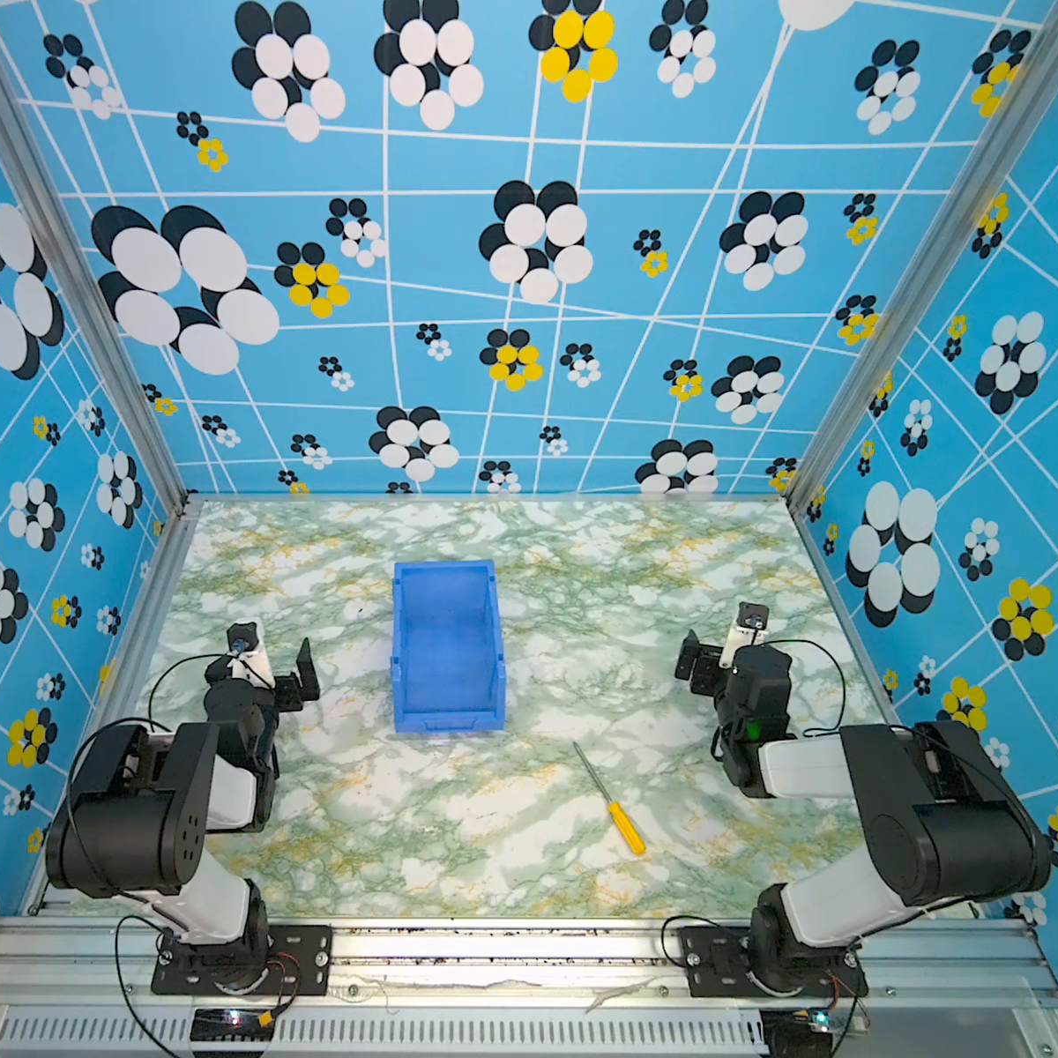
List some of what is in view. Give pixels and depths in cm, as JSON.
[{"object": "blue plastic bin", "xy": [446, 641], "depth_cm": 102.7}]
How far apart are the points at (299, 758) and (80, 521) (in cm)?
47.9
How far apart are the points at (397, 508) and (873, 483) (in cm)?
80.0
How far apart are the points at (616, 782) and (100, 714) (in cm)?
78.0
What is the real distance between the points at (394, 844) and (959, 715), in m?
0.777
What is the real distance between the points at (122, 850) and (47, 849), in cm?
5.2
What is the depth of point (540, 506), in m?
1.216
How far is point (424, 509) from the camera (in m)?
1.215
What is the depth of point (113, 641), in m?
1.065
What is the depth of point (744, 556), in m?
1.137
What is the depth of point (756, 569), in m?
1.119
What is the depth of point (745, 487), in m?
1.241
